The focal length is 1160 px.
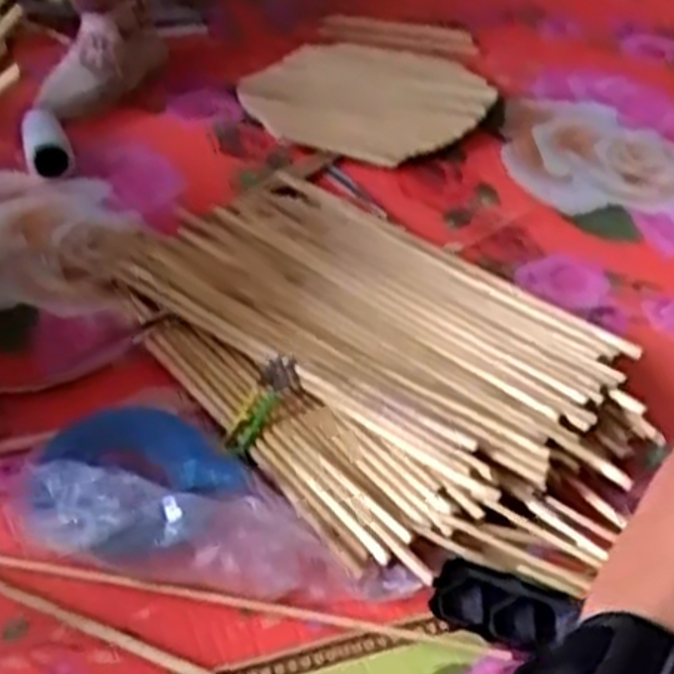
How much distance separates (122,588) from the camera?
87.4cm

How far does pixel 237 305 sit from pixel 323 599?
13.12 inches

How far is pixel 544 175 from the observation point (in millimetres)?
1432

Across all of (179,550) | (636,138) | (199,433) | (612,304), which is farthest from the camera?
(636,138)

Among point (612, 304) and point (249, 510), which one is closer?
point (249, 510)

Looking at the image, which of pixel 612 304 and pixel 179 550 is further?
pixel 612 304

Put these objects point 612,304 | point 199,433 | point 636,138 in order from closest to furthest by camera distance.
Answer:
1. point 199,433
2. point 612,304
3. point 636,138

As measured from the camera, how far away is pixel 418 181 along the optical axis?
138.9 cm

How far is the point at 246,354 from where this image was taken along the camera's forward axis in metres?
1.041

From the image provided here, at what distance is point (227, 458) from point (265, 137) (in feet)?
1.943

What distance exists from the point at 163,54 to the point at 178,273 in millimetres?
466

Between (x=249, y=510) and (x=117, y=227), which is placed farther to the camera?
(x=117, y=227)

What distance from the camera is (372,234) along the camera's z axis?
1.255 meters

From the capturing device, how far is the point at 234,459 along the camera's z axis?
95.8cm

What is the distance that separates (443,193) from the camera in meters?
1.346

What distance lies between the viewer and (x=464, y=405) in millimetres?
1011

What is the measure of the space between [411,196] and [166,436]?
0.508 metres

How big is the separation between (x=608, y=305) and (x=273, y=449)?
17.19 inches

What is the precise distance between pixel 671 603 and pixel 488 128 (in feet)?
3.945

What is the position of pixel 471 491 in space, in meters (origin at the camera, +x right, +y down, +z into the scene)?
(0.109, 0.124, 0.926)

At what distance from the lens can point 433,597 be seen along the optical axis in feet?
2.832

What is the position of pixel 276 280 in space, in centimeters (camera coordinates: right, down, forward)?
(-5.9, -5.5, 114.5)

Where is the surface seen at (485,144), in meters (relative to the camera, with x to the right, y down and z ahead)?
(0.186, -0.241, 1.452)
